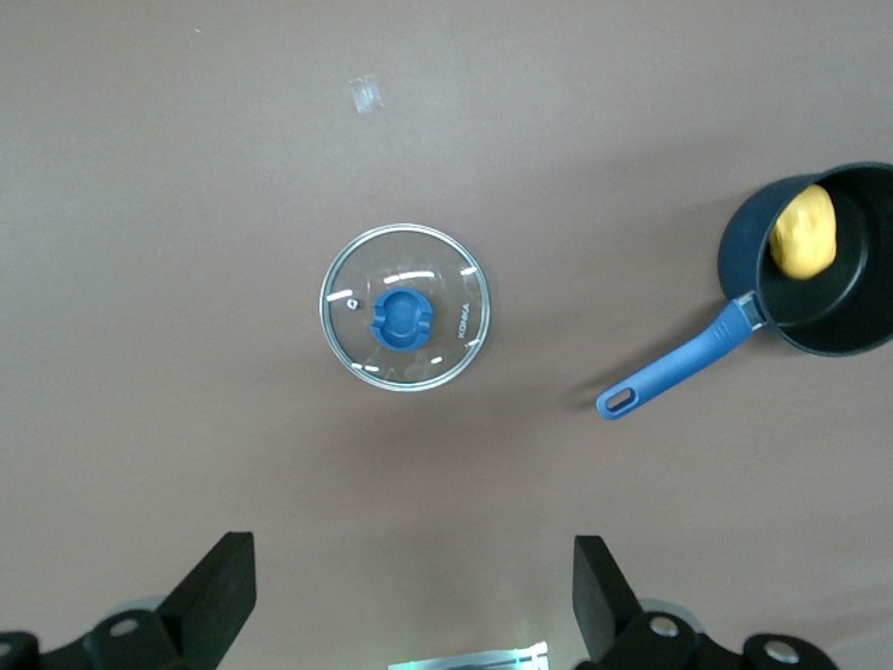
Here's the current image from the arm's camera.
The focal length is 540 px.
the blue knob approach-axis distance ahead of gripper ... 13.8 in
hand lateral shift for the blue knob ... 1.3 in left
